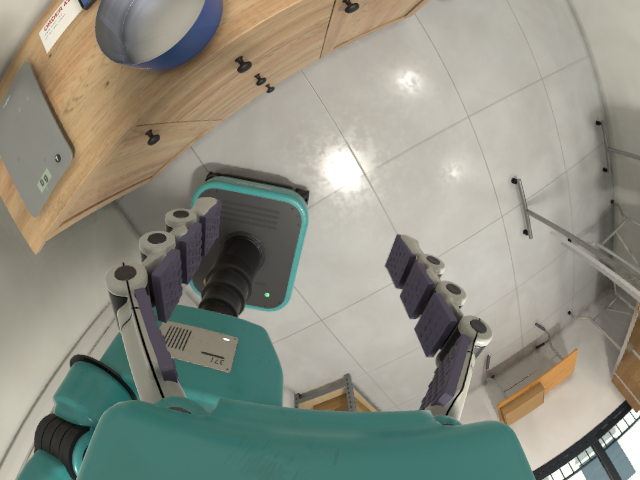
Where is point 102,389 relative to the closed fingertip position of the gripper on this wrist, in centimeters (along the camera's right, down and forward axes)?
(-38.1, 26.5, 20.4)

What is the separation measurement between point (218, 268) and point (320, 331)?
0.934 m

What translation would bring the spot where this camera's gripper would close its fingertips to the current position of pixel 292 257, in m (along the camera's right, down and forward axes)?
(-0.105, 0.070, 0.996)

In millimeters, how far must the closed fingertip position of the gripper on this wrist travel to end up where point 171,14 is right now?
478

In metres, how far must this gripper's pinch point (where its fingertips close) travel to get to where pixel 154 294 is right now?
0.084

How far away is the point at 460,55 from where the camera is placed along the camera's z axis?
1035 millimetres

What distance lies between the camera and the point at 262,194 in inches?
40.75

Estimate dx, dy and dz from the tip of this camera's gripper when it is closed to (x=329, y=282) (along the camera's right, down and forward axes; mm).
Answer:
(56, 222, 1335)

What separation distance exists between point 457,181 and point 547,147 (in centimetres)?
68.0

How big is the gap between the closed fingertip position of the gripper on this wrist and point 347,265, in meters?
1.314

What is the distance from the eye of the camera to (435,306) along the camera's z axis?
10.7cm

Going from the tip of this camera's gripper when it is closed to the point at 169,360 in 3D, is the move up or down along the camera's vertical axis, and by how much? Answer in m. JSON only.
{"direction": "down", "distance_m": 0.028}

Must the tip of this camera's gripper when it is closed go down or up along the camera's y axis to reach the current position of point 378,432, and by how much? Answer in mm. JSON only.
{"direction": "down", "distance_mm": 34}

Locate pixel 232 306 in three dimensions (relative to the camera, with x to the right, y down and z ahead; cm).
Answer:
(-24.5, 18.6, 75.8)

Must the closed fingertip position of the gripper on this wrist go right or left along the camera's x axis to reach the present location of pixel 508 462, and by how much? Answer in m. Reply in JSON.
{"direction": "right", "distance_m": 0.042}

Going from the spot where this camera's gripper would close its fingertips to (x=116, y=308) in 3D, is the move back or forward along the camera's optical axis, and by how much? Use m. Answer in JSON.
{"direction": "back", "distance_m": 0.076}

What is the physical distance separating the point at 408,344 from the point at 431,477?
6.211 ft

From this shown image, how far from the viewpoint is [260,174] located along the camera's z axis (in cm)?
123.7

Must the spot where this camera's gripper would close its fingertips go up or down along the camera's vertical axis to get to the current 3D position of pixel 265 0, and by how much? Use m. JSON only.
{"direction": "up", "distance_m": 0.380}

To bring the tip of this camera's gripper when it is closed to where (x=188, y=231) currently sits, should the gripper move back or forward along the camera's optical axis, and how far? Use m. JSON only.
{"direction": "back", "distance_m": 0.040}
